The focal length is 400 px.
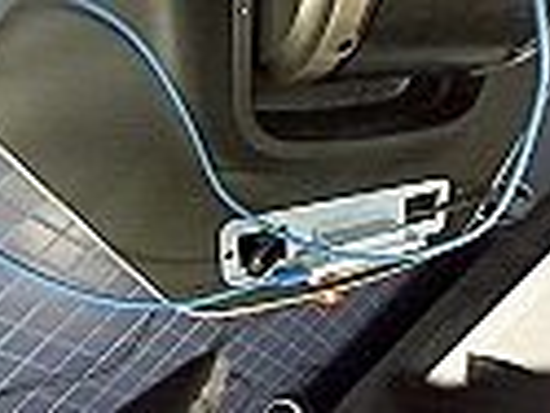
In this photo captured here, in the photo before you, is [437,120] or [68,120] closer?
[68,120]

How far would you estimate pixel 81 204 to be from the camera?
8.83 inches

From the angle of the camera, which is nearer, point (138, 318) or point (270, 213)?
point (270, 213)

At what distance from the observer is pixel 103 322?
64.0 centimetres

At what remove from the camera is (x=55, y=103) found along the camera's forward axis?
201 millimetres

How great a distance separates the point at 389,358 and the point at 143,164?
754 mm

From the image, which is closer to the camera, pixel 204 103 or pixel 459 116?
pixel 204 103

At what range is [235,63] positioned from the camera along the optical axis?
0.691 feet

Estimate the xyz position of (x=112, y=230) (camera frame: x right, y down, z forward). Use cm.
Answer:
(-9.9, 1.5, 23.8)

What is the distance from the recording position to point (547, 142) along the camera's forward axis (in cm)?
107.4

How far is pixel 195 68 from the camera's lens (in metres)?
0.223

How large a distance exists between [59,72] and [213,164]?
9.6 cm

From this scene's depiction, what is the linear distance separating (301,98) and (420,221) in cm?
15.6

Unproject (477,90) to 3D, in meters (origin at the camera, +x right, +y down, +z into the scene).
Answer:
(0.155, -0.090, 0.307)

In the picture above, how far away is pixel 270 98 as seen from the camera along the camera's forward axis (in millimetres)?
293

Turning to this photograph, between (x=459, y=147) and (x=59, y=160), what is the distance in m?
0.311

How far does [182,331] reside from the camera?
2.372ft

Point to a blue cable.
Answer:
[125,300]
